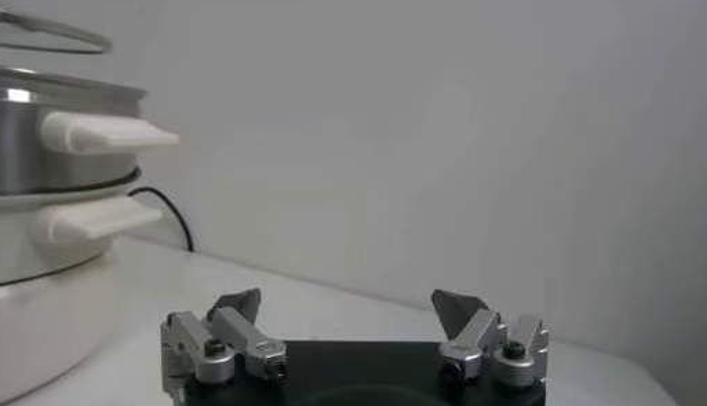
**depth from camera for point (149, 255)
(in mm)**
601mm

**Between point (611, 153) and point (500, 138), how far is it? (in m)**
0.123m

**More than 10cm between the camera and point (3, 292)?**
yes

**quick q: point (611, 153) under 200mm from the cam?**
no

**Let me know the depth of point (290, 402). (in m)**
0.133m

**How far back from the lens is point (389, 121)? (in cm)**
57.7cm

